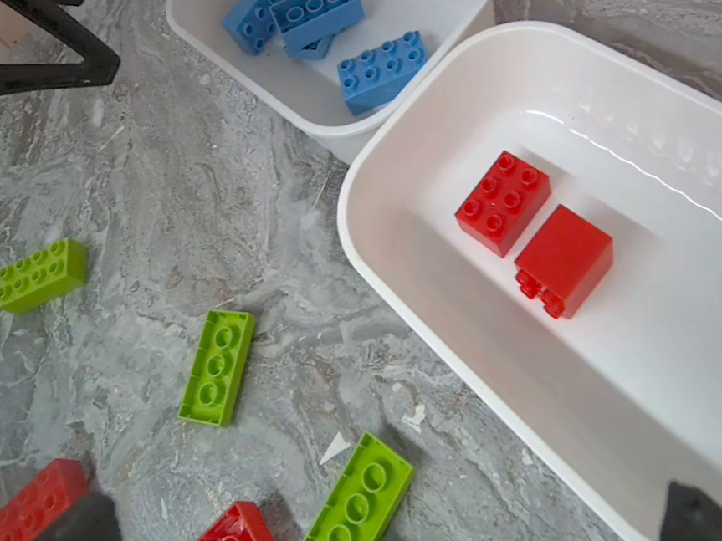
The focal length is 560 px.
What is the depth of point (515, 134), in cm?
35.4
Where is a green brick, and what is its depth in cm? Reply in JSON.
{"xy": [350, 526], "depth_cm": 28.8}
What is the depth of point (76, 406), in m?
0.387
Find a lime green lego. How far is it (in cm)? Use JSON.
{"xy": [227, 334], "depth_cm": 36.2}
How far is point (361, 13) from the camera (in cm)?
41.5
